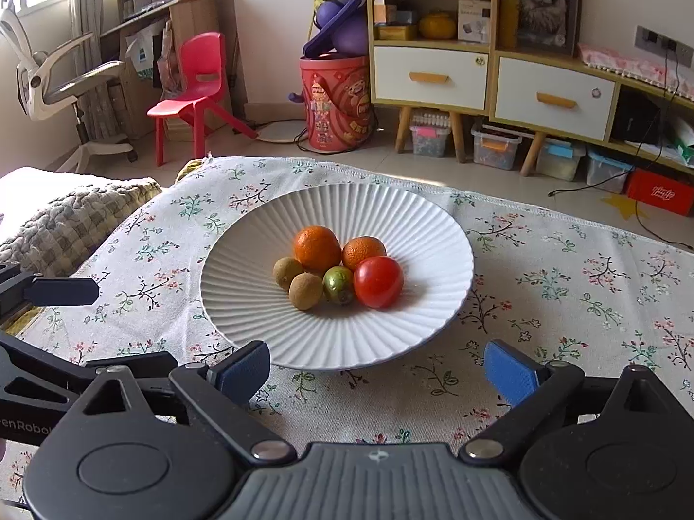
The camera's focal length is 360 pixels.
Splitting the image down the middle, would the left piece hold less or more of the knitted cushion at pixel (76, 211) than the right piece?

more

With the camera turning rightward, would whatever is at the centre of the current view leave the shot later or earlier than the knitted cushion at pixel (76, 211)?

later

